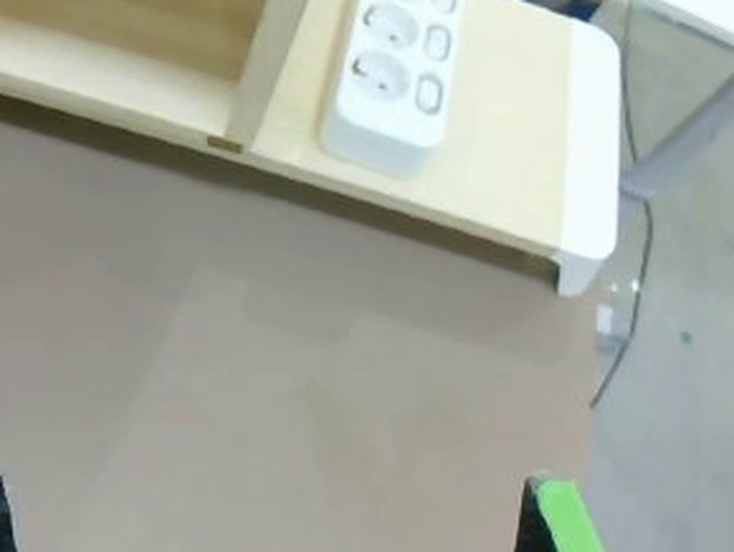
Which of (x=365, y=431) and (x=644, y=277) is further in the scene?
(x=644, y=277)

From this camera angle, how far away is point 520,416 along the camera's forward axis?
59.0 cm

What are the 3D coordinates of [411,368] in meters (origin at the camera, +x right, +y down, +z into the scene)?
(0.029, 0.058, 0.579)

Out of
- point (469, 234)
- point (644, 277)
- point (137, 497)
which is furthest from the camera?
point (644, 277)

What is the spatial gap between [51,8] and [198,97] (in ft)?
0.358

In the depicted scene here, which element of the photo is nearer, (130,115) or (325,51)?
(130,115)

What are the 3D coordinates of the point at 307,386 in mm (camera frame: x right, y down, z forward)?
(-36, 67, 554)

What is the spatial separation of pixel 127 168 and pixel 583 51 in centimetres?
34.4

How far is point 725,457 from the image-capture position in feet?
5.560

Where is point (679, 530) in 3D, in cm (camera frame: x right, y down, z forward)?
(59.3, 47.2, 160.9)

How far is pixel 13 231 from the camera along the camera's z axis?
533 millimetres

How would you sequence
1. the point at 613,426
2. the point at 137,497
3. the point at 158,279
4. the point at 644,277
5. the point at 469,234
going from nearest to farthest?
the point at 137,497 < the point at 158,279 < the point at 469,234 < the point at 613,426 < the point at 644,277

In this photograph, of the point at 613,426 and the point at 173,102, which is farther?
the point at 613,426

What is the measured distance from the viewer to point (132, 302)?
21.23 inches

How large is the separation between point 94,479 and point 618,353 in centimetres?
136.9

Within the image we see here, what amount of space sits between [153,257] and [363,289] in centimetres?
13.6

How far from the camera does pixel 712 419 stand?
171.9 cm

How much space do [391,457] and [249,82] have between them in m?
0.240

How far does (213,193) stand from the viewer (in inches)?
22.89

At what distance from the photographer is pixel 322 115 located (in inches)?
22.27

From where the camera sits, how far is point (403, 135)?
0.532m

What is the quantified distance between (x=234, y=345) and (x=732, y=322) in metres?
1.533

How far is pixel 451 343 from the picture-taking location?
1.950 feet
